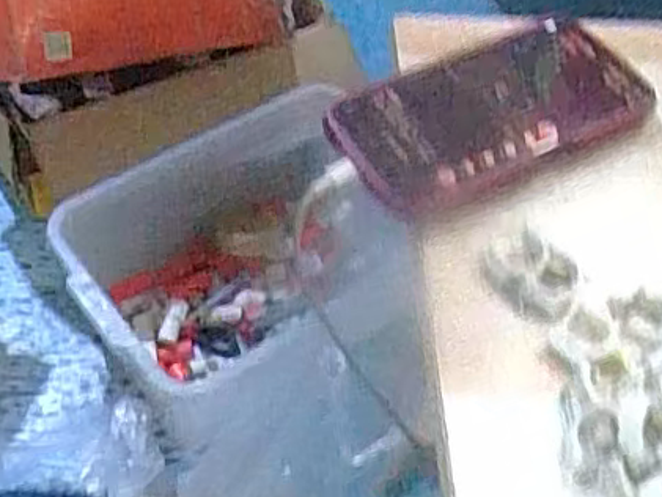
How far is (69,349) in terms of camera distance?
2.904 ft

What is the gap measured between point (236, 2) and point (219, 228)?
224mm

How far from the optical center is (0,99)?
0.886 meters

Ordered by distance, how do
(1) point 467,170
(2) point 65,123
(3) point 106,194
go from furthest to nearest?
1. (2) point 65,123
2. (3) point 106,194
3. (1) point 467,170

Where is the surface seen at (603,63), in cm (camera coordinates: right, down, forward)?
(14.6, -9.9, 48.0)

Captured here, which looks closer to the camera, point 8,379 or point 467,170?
point 467,170

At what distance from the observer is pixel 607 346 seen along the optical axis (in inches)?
14.97

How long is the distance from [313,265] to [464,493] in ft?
2.047

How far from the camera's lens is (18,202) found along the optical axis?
38.83 inches

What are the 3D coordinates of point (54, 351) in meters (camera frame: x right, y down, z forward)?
(-0.275, 0.102, 0.882)

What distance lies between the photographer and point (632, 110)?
1.532 feet

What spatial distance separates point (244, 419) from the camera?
0.716 metres

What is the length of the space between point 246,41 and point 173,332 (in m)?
0.305

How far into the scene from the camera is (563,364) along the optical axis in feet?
1.248

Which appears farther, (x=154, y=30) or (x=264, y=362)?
(x=154, y=30)

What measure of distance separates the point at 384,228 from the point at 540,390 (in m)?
0.585

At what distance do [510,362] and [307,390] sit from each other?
1.116 ft

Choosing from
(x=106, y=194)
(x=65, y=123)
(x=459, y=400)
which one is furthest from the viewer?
(x=65, y=123)

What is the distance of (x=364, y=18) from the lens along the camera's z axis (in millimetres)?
1480

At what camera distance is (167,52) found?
2.849ft

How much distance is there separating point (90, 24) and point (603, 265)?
56.2 cm

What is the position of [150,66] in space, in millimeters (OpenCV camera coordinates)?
(-181, -181, 877)
